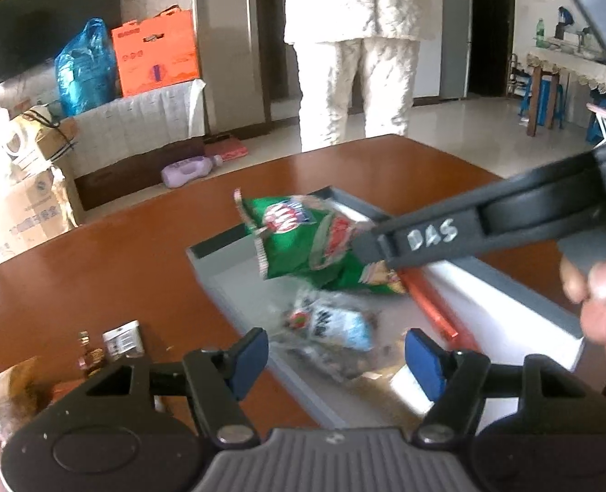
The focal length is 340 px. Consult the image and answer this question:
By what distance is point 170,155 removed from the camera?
5.587 feet

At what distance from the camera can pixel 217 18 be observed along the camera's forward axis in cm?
174.9

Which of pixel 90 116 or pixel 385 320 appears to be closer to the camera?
pixel 385 320

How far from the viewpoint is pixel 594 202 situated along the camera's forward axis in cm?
6.7

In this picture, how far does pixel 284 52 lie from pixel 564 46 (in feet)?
7.662

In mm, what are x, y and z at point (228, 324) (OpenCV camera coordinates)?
(-62, 65, 272)

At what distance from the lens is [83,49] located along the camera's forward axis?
123.3cm

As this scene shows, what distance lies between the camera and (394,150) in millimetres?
567

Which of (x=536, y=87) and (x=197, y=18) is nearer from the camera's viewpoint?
(x=197, y=18)

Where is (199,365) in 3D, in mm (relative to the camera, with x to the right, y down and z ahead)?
(-29, 33, 87)

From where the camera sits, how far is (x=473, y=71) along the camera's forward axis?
11.456 ft

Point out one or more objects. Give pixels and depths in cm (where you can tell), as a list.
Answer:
- grey tray (218,252): 31.7 cm
- red-orange stick pack (433,305): 23.5 cm
- green chip bag (309,241): 23.3 cm
- clear blue-labelled packet (332,328)

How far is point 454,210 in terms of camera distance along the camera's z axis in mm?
100

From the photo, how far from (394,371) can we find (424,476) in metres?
0.151

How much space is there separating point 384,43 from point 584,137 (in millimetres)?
2797

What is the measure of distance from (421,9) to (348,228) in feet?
3.292

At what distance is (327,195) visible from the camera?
379 mm
